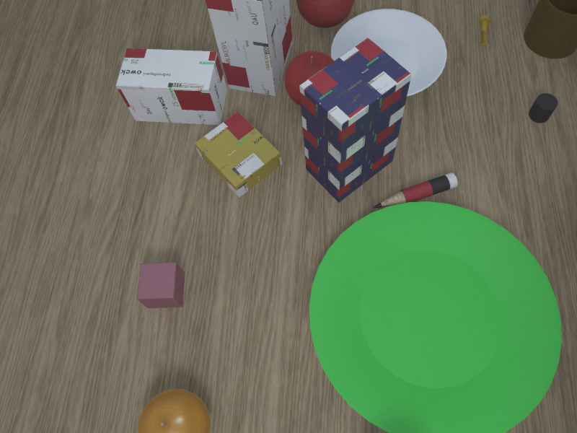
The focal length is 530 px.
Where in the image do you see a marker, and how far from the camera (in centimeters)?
[421, 190], 62.8 centimeters

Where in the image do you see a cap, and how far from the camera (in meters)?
(543, 107), 0.652 meters

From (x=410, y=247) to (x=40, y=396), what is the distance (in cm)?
44.7

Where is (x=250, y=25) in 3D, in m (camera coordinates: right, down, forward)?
(-0.044, -0.221, 0.609)

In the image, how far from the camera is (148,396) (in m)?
0.568

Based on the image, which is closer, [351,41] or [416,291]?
[416,291]

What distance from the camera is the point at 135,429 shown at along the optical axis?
55.5 centimetres

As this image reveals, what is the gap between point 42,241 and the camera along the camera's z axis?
0.655 meters

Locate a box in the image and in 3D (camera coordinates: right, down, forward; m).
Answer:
(239,154), at (-0.061, -0.078, 0.653)

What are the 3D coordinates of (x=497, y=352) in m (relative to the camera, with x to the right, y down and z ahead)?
(0.222, 0.145, 0.558)

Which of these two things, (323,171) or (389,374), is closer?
(389,374)

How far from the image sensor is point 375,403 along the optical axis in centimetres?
53.5

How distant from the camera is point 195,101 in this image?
66.4 cm

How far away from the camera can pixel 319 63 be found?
65.6 centimetres

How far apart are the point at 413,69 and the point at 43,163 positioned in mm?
516

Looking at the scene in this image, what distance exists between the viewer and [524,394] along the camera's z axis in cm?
52.8

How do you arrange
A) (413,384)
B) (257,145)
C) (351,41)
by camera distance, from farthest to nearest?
(351,41)
(257,145)
(413,384)

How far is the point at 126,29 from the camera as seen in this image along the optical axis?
2.602ft

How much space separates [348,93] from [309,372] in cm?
29.5

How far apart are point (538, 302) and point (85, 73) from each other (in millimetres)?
669
